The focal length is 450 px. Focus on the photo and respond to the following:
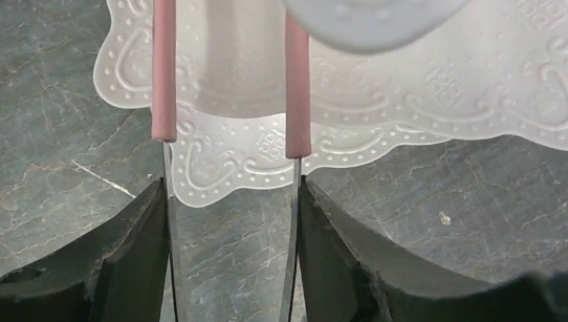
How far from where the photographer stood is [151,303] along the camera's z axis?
4.39 inches

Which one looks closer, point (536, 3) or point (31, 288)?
point (31, 288)

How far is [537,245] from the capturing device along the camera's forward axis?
340 millimetres

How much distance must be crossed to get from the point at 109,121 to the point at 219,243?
0.378ft

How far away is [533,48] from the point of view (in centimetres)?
18.3

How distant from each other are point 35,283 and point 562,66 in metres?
0.194

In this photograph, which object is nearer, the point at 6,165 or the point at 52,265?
the point at 52,265

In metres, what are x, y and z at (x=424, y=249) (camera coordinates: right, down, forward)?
(0.097, 0.061, 0.332)

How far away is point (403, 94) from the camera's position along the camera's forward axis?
18.1 centimetres

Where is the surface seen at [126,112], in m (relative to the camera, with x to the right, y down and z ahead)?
(-0.111, -0.034, 0.306)

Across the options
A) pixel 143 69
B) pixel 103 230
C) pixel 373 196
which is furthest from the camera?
pixel 373 196

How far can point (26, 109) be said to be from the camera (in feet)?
0.981

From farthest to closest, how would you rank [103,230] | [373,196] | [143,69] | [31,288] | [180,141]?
[373,196], [180,141], [143,69], [103,230], [31,288]

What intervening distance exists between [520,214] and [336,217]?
0.273 m

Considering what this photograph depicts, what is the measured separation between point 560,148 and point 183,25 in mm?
154

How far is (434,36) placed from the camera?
18.1 cm

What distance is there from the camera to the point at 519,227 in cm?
33.8

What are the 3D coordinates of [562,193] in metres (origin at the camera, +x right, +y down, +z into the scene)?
(0.195, 0.022, 0.340)

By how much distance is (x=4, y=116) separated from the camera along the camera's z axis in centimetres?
29.8

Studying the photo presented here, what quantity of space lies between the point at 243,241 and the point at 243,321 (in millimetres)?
56

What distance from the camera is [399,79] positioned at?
0.181 m

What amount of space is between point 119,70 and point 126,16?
2.2 centimetres

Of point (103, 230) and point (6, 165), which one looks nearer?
point (103, 230)
